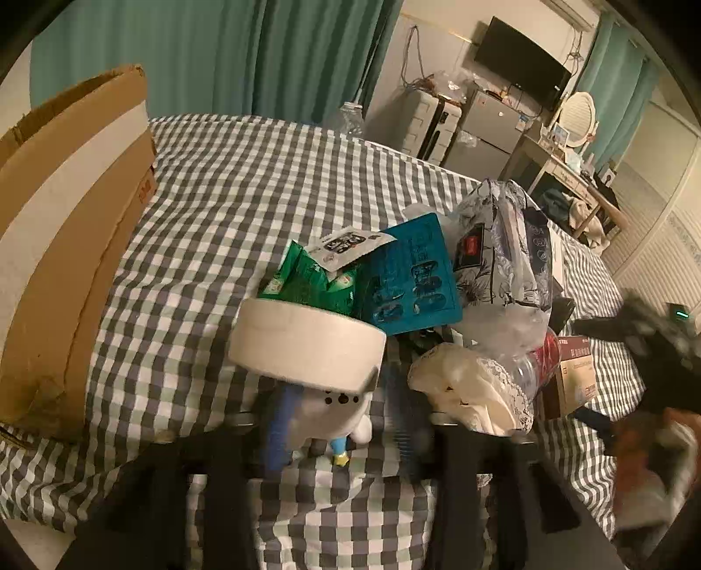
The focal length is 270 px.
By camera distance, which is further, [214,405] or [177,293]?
[177,293]

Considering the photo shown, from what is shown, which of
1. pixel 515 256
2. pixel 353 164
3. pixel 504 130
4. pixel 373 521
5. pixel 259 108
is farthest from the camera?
pixel 259 108

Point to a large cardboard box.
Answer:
(66, 246)

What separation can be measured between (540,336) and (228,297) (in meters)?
0.203

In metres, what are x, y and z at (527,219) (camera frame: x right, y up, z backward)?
(0.134, 0.055, -0.154)

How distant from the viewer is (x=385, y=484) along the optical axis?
12.3cm

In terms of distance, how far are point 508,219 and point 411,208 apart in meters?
0.150

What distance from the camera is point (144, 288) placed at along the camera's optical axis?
162 mm

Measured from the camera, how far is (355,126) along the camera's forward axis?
1182mm

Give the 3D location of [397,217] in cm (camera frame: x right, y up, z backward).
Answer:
(5.9, 8.3, -26.8)

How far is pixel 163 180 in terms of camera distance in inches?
9.14

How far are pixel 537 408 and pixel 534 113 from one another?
6.848ft

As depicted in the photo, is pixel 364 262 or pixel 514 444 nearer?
pixel 514 444

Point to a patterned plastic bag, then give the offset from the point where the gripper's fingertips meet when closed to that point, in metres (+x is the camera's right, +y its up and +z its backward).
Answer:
(504, 259), offset (0.095, 0.057, -0.005)

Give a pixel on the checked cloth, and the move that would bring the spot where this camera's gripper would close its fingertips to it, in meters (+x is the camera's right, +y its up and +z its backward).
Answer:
(246,184), offset (-0.097, 0.149, -0.117)

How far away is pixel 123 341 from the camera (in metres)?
0.137

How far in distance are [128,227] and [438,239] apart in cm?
25.5

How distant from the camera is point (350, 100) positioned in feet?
4.806

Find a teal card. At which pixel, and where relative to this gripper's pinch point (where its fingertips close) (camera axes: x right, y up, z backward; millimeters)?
[410,281], offset (44, 45, -36)

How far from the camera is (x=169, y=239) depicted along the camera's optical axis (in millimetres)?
192

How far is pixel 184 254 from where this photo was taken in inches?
7.36

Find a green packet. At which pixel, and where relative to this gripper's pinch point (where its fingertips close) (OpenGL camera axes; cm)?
(307,281), offset (-2.1, 4.5, -4.0)
